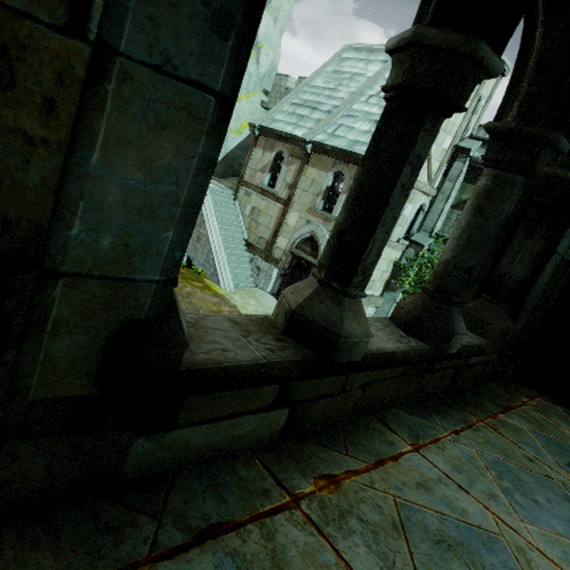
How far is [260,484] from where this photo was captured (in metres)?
1.45

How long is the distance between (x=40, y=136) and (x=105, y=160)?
12 cm

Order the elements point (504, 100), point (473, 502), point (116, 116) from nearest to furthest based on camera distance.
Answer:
1. point (116, 116)
2. point (473, 502)
3. point (504, 100)

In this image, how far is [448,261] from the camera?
7.96ft

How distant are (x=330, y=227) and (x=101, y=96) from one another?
61.2ft

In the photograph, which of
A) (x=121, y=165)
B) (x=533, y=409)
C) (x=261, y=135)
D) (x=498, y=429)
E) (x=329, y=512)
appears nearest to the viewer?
(x=121, y=165)

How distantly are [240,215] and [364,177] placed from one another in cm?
2183

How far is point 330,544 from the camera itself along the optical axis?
135 cm

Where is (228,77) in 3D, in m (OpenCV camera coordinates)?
(-0.12, -0.43, 0.87)

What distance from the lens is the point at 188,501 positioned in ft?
4.13

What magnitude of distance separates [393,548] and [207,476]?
640 mm

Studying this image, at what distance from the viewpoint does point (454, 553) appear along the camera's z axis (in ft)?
5.10

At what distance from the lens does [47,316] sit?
83 centimetres

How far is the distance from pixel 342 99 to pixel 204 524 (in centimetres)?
2231

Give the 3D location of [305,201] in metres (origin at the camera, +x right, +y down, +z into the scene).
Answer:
(0.87, -3.96, 20.11)

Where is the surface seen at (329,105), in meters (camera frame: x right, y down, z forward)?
(2.09, -8.89, 21.08)

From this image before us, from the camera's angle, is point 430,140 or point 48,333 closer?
point 48,333

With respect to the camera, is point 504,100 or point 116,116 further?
point 504,100

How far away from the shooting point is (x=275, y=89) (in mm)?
28649

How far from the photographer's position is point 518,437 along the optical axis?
2750 mm

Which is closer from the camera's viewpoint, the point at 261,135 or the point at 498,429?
the point at 498,429

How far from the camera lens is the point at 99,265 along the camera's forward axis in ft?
2.81

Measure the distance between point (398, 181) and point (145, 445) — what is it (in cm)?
123
